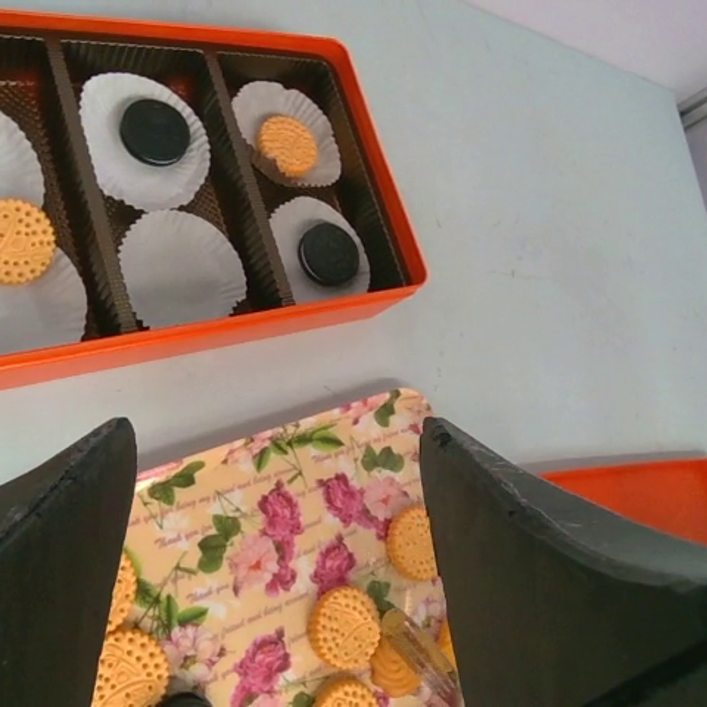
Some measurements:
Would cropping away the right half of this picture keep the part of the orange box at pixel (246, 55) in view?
yes

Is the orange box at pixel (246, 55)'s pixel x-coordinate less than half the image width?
yes

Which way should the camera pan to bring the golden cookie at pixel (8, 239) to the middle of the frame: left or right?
left

